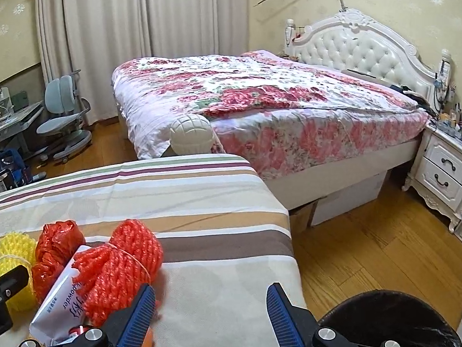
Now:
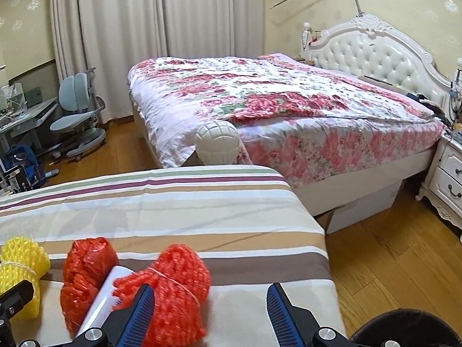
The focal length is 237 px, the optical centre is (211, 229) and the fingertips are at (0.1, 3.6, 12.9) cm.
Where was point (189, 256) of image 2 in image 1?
[138, 228]
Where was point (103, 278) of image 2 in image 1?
[69, 256]
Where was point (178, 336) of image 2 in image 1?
[124, 301]
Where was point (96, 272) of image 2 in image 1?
[63, 251]
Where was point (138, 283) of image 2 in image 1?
[94, 256]
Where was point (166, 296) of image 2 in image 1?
[116, 265]
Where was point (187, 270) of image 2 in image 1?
[136, 241]
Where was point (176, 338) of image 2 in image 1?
[123, 303]
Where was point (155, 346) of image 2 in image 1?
[104, 310]
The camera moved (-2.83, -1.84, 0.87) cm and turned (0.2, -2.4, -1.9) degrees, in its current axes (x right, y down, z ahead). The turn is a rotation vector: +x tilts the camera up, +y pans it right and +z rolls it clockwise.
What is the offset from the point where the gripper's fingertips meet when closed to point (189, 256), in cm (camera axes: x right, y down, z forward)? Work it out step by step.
Match in image 1: (138, 228)
Lens distortion: small
With the camera's turn undone = (138, 228) rotated by (-0.2, 2.4, 1.9) degrees = (149, 227)
Shift in x = 149 - 189 = -40 px
Pixels from centre = 149 - 211 = -62 px
Depth = (focal length * move right - pixels from centre * move ahead) / shift = (237 * (-2.83) - (-62) * 0.87) / (-40) = (-670.71 - (-53.94)) / (-40) = -616.77 / (-40) = 15.4 cm
Right of the camera = (x - centre x) * depth / focal length = (189 - 211) * 15.4 / 237 = -1.4 cm
Down from the camera = (y - centre y) * depth / focal length = (256 - 229) * 15.4 / 237 = 1.8 cm
Offset = (right, down, depth) - fingertips = (-1.4, 1.8, 15.4) - (0.1, 3.6, 12.9) = (-1.5, -1.8, 2.5) cm
Is that point where the fingertips would close? no
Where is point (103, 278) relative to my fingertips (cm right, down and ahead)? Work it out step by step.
Match in image 1: (69, 256)
Lens distortion: large, but it has little effect on this depth
With the camera's turn undone = (69, 256) rotated by (-0.2, 2.4, 1.9) degrees = (81, 252)
Shift in y = 252 - 278 = -26 px
Pixels from centre = 252 - 229 = 23 px
Depth = (focal length * move down - pixels from centre * move ahead) / shift = (237 * (-1.84) - 23 * 0.87) / (-26) = (-436.08 - 20.01) / (-26) = -456.09 / (-26) = 17.5 cm
Right of the camera ~ -8.8 cm
Down from the camera ~ 3.9 cm
Offset = (right, down, depth) - fingertips = (-8.8, 3.9, 17.5) - (0.1, 3.6, 12.9) = (-8.9, 0.3, 4.6) cm
Is that point where the fingertips would close? no
